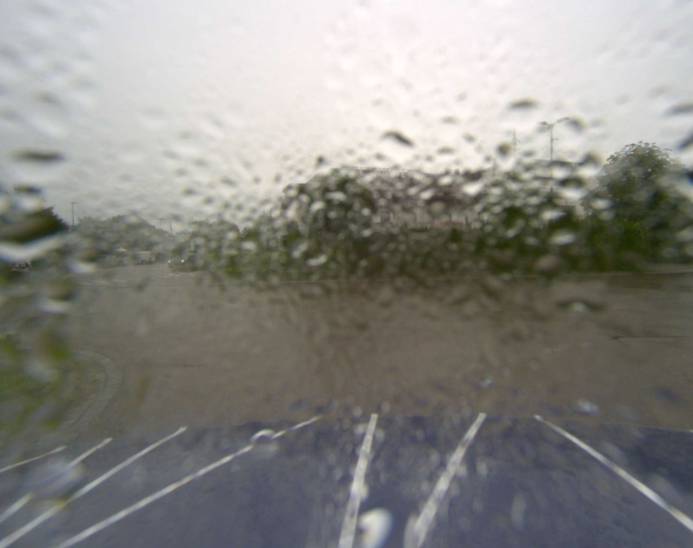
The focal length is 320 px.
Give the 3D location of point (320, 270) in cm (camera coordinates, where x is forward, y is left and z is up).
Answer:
(1950, 142, 23)

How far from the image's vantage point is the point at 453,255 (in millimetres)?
17646

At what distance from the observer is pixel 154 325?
29.1ft

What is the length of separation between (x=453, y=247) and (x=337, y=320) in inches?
460

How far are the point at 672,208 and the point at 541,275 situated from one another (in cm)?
1170

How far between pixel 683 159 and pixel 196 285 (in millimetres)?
32618

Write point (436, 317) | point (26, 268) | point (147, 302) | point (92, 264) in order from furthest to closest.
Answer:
point (92, 264) → point (26, 268) → point (147, 302) → point (436, 317)

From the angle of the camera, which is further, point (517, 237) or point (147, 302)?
point (517, 237)

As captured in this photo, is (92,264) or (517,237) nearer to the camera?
(517,237)

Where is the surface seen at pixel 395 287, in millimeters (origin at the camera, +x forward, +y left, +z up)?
(18211, -2938, -771)

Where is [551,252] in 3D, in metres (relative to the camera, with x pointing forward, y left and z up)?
(16.82, -11.54, 1.17)

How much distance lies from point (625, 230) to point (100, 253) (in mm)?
58589

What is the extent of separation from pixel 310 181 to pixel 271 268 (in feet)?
79.9

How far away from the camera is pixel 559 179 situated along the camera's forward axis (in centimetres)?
6371

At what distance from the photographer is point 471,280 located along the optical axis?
17.6 meters

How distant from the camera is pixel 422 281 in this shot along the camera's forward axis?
18025 mm

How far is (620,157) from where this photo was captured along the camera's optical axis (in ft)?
70.8

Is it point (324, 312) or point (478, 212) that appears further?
point (478, 212)

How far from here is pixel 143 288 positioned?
18.5m

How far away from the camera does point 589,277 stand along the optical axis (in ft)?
54.5

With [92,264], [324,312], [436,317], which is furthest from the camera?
[92,264]

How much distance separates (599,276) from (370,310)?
14299mm

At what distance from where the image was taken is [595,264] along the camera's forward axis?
54.6 feet
